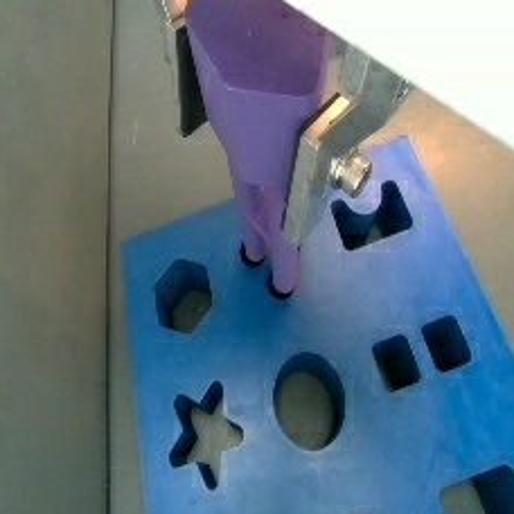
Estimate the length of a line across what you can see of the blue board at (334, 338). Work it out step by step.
Physical span: about 23.2 cm
Opposite edges: (132, 355), (498, 326)
Apparent span = sqrt((498 - 132)^2 + (355 - 326)^2) = 367 px
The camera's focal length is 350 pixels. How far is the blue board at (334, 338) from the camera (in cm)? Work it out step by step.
Distance from the camera = focal length * physical span / apparent span = 350 * 23.2 / 367 = 22.1 cm
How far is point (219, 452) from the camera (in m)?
0.255
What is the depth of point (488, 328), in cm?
21.5
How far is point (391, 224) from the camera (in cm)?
27.5
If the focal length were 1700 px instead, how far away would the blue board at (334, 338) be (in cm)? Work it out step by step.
Distance from the camera = focal length * physical span / apparent span = 1700 * 23.2 / 367 = 107.5 cm
